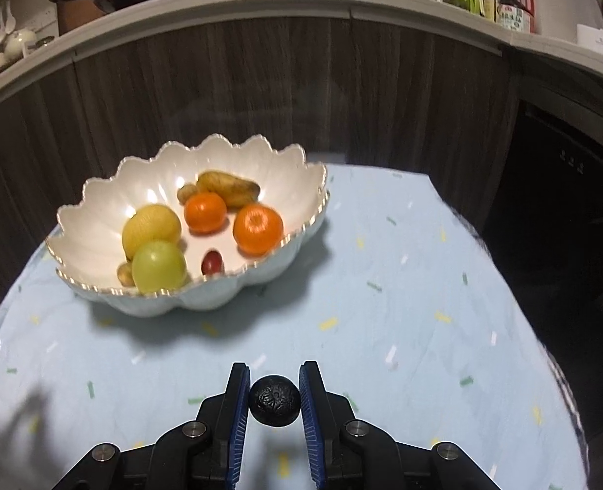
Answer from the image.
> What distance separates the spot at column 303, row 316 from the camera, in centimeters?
Its depth is about 23.6 cm.
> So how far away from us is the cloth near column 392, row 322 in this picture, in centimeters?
The camera is 22.9 cm from the cloth near column 392, row 322.
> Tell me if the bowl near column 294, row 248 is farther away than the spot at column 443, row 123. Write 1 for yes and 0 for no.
0
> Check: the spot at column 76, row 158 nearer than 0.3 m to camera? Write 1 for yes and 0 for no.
0
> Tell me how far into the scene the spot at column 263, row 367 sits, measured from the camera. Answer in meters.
Roughly 0.197 m.
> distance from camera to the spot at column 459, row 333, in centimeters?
Somewhere near 21.7 cm.
